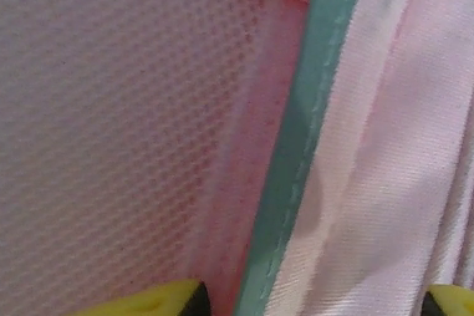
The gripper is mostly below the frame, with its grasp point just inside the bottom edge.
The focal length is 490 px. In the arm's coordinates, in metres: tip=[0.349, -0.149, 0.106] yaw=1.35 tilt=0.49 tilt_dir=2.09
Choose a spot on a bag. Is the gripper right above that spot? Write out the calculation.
Bag: at (64, 30)
Going straight down, the gripper lands at: (315, 306)
Gap right in the image: about -0.041 m
Gap up in the image: about 0.051 m
Image right, in the arm's axes = (cos(yaw), sin(yaw)) = (cos(1.35), sin(1.35)) = (0.219, 0.976)
Image up, in the arm's axes = (-sin(yaw), cos(yaw)) = (-0.976, 0.219)
Move = gap right * image right + gap up * image up = -0.041 * (0.219, 0.976) + 0.051 * (-0.976, 0.219) = (-0.059, -0.029) m
New position = tip + move = (0.349, -0.149) + (-0.059, -0.029) = (0.290, -0.178) m
Length of the move = sqrt((-0.059)^2 + (-0.029)^2) = 0.066 m
Lined up (within 0.02 m)? 0.066 >= 0.02, so no
